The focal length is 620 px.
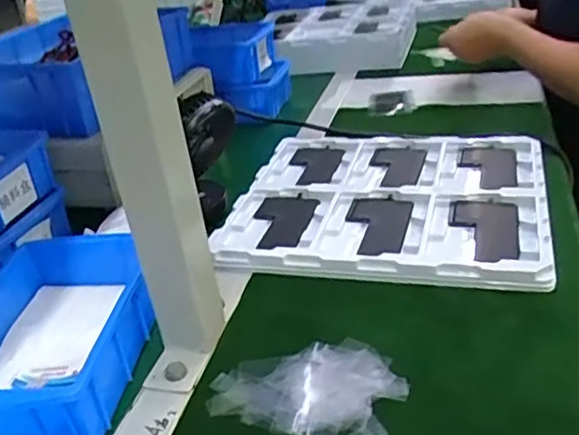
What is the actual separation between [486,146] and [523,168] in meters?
0.069

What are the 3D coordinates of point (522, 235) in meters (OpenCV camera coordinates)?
(0.213, 0.017, 0.566)

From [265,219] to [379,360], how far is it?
239 millimetres

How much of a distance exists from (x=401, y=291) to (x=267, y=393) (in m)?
0.157

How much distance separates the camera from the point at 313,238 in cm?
60.6

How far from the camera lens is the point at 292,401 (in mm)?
439

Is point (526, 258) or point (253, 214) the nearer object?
point (526, 258)

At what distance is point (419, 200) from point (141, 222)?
310 mm

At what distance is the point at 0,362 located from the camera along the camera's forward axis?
49.8cm

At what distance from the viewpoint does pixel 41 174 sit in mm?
643

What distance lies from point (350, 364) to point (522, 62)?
0.586 metres

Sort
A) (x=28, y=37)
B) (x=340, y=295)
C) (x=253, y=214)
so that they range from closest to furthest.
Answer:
(x=340, y=295)
(x=253, y=214)
(x=28, y=37)

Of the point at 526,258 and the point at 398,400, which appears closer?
the point at 398,400

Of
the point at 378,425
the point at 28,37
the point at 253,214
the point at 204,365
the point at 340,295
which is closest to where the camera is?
the point at 378,425

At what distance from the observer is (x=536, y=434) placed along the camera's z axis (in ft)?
1.269

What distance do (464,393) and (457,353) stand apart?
0.042m

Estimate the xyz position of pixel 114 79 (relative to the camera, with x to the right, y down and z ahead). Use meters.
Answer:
(-0.110, -0.087, 0.390)

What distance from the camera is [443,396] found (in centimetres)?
42.6

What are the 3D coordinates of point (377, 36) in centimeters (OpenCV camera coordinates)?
(14.9, -30.6, 104.7)

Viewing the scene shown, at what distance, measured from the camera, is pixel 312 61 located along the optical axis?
3.855 ft

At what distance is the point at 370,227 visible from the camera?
2.045 ft

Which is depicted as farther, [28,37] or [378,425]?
[28,37]

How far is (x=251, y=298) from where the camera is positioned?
54.9cm
